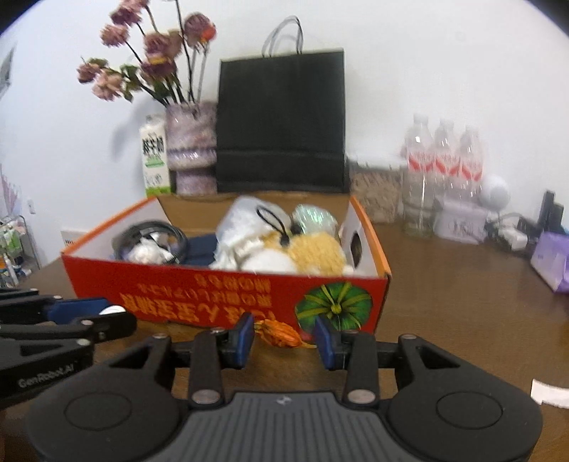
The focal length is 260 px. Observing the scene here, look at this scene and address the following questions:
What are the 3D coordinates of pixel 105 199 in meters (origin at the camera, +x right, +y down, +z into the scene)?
(-0.651, -0.207, 0.779)

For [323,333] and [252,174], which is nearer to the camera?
[323,333]

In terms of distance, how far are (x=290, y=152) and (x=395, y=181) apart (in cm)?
20.1

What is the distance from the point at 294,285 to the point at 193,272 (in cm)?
7.7

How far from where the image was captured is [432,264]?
340mm

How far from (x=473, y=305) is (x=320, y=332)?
0.835 feet

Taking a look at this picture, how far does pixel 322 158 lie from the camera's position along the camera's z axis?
1.481 feet

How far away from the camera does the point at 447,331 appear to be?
8.70 inches

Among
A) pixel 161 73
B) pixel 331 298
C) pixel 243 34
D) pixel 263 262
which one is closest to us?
pixel 331 298

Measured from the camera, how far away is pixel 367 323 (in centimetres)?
20.0

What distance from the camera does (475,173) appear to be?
0.431 meters

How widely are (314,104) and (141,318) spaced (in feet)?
1.394

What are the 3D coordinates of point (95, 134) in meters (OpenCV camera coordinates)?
(-0.661, -0.425, 0.671)

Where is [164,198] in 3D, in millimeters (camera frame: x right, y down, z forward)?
(-206, -100, 412)

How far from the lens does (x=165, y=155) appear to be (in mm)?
550

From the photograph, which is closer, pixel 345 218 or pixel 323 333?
pixel 323 333

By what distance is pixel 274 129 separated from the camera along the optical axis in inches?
17.92

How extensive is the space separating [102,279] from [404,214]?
47.6 cm

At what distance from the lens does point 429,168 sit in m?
0.453

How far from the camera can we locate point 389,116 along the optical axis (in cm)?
48.0

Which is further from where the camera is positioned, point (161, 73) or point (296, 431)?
point (161, 73)

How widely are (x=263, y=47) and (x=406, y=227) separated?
50.2cm

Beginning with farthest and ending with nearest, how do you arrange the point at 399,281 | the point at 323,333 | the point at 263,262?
the point at 399,281, the point at 263,262, the point at 323,333
